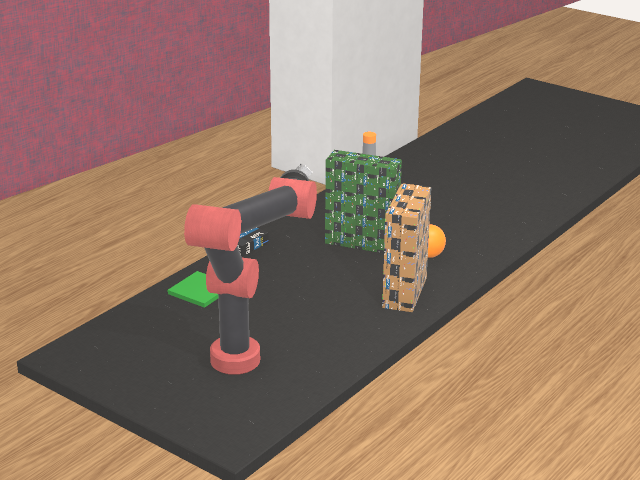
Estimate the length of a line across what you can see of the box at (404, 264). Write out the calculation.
True span ~ 26.0 cm
Endpoints: (402, 310), (409, 184)
Span in pixels = sqrt((409 - 402)**2 + (310 - 184)**2) = 126 px
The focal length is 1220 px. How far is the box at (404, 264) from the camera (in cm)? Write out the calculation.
Depth = focal length * true span / span in pixels = 1220 * 26.0 / 126 = 251.7 cm
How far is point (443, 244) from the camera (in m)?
2.689
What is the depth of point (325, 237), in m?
2.765
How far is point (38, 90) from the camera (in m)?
4.727
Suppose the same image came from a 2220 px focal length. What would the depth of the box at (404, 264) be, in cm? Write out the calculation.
Depth = focal length * true span / span in pixels = 2220 * 26.0 / 126 = 458.1 cm
